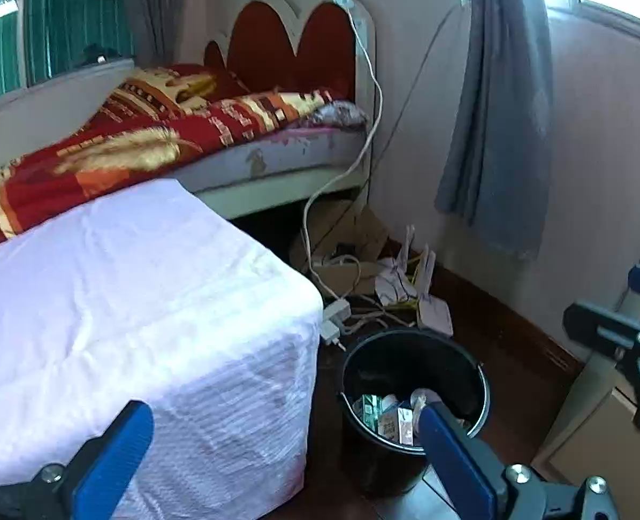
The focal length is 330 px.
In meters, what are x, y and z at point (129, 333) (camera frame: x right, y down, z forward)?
(-0.156, 0.056, 0.232)

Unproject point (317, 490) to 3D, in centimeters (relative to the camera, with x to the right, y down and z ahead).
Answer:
(0.6, 41.6, 49.3)

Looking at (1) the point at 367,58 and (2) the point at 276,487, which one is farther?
(1) the point at 367,58

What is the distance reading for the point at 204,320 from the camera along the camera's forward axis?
0.818ft

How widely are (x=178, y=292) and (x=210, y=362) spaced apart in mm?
87

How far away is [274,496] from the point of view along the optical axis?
1.344 feet

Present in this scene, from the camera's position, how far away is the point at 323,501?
18.62 inches

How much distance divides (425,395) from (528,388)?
0.431 metres

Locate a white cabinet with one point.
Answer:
(612,428)

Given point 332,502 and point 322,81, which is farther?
point 322,81

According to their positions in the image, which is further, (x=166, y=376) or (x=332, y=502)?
(x=332, y=502)

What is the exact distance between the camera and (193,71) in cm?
136.6

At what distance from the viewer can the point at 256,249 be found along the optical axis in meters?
0.344

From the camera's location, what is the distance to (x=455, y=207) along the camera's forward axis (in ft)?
2.597

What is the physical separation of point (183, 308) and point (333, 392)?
0.526m

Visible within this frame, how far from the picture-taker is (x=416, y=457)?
0.347 meters

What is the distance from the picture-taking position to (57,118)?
1.352m

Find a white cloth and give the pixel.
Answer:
[76,331]

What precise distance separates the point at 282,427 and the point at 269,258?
0.181 m
